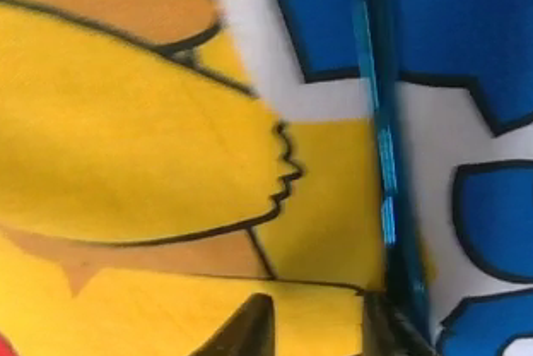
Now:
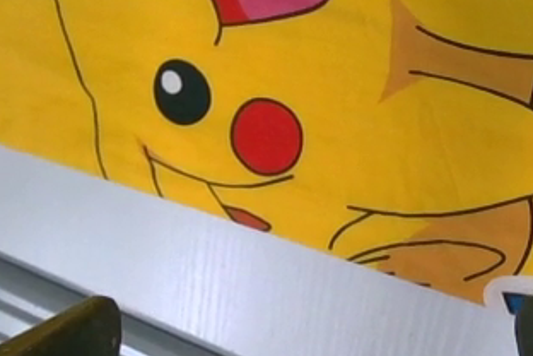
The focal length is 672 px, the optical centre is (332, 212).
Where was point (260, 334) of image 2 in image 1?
out of view
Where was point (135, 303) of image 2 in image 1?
out of view
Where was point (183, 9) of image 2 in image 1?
out of view
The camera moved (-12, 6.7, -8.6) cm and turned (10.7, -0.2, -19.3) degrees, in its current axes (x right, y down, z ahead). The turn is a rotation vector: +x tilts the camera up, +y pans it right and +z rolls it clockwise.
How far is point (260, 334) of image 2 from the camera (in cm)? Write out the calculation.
Same point in image 1: out of view, so can't triangulate
Depth by eye: about 34.0 cm
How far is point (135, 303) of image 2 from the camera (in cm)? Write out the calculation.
Same point in image 1: out of view, so can't triangulate
Depth by eye: about 36.6 cm
